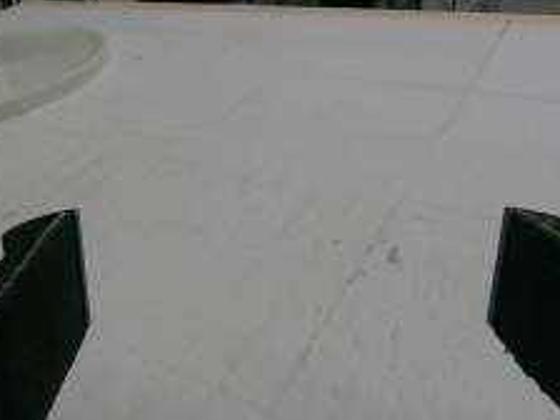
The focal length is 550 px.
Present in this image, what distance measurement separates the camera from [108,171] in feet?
1.022

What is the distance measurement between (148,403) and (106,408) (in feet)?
0.049

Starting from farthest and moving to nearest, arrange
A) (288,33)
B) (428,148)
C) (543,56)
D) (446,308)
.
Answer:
1. (288,33)
2. (543,56)
3. (428,148)
4. (446,308)

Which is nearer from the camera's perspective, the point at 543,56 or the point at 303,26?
the point at 543,56

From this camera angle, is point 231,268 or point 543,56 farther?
point 543,56

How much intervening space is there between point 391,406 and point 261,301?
0.212 ft

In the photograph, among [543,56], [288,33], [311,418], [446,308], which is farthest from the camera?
[288,33]

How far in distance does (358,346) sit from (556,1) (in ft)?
8.745

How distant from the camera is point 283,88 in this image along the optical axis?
379 millimetres

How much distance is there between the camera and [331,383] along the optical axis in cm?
18.2

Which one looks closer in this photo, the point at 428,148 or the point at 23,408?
the point at 23,408

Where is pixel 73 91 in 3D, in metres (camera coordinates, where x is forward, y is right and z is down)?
(0.419, -0.164, -0.094)

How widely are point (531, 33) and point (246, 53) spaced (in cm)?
21.1

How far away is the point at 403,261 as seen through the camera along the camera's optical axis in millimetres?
227

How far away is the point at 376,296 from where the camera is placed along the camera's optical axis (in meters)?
0.213

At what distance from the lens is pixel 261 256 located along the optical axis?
9.36 inches

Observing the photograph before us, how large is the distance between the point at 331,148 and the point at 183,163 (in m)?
0.084

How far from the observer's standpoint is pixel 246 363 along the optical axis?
19.1 centimetres

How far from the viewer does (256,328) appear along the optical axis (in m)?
0.204

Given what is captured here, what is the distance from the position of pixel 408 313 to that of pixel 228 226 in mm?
94

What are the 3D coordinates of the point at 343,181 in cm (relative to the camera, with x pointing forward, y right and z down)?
(27.9, 3.1, -1.4)

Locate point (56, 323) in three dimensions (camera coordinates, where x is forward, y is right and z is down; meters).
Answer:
(0.086, -0.037, 0.019)

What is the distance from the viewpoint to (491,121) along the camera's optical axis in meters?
0.314
